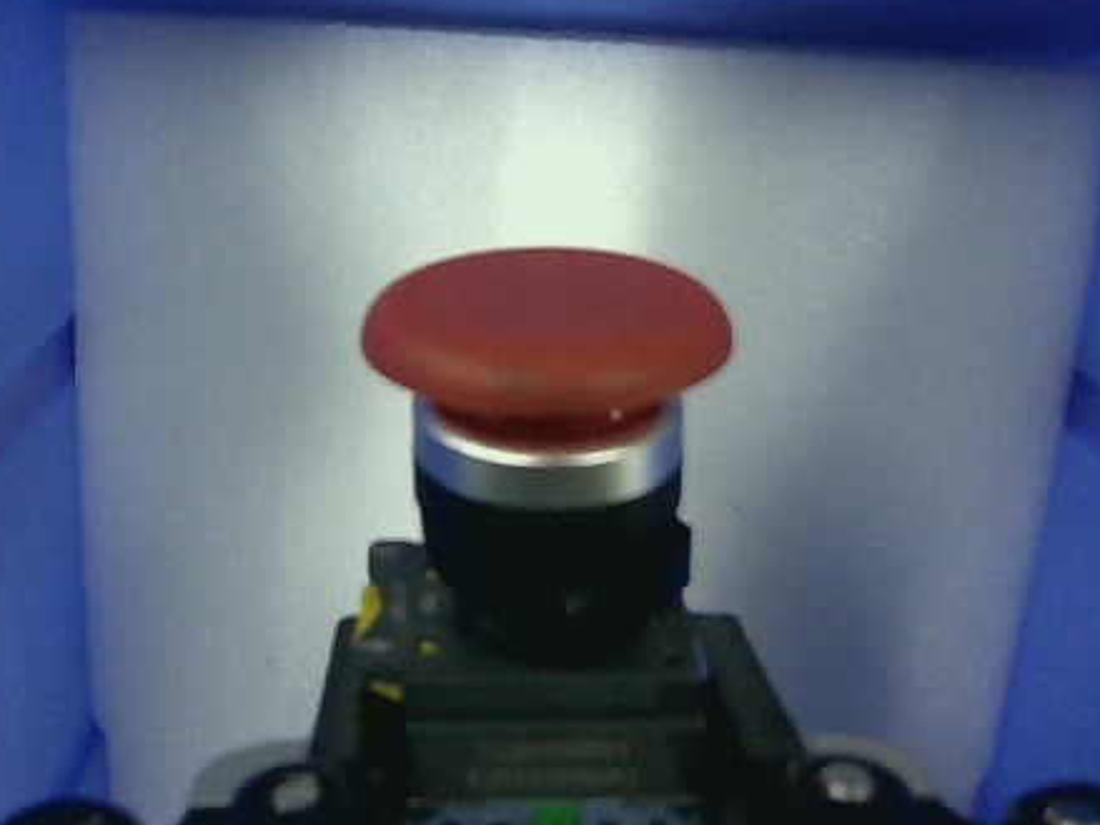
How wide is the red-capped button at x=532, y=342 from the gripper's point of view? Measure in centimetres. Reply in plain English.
To fit around the red-capped button at x=532, y=342, the fingers should spread 4.2 centimetres.
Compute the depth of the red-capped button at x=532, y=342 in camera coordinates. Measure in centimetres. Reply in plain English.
The range from the camera to the red-capped button at x=532, y=342 is 12.9 centimetres.
